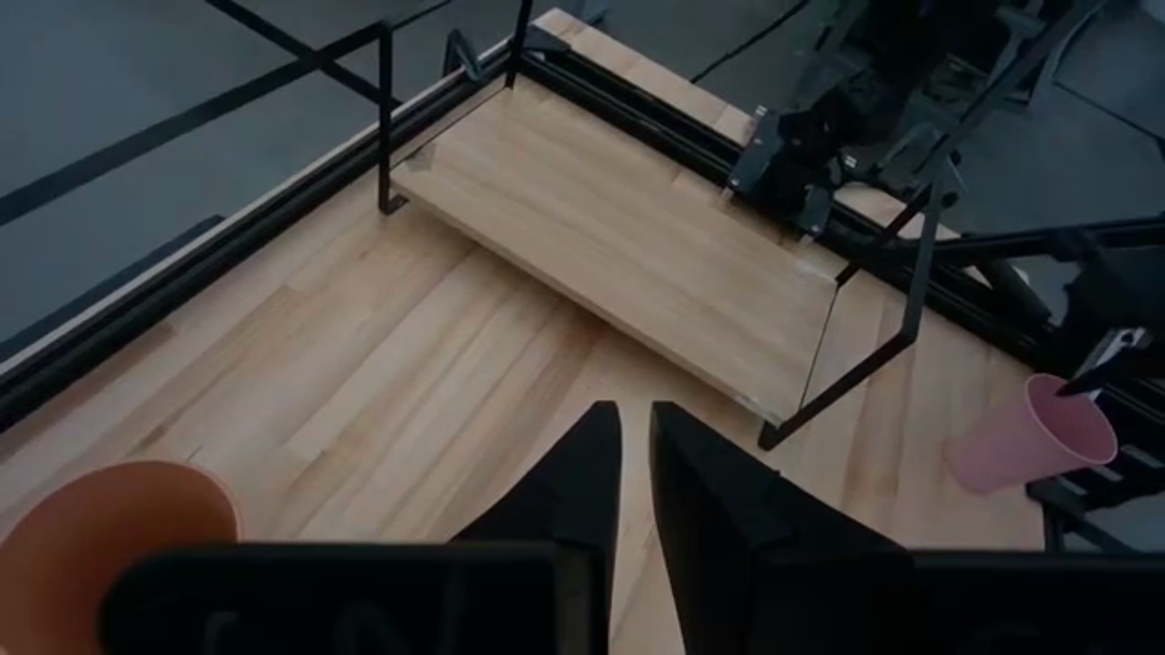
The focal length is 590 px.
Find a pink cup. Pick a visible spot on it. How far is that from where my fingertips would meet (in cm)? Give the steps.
Where the fingertips would meet: pixel (641, 436), depth ≈ 11.0 cm
Pink cup: pixel (1045, 435), depth ≈ 46.9 cm
Forward = object depth - fingertip depth = 46.9 - 11.0 = 35.9 cm
Right of the fingertips ≈ 35.9 cm
Down from the fingertips ≈ 6.3 cm
Distance = sqrt(forward^2 + right^2 + down^2) = sqrt(35.9^2 + 35.9^2 + 6.3^2) = 51.2 cm
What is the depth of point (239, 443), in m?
0.39
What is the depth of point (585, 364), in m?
0.51
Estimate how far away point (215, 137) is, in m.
1.68
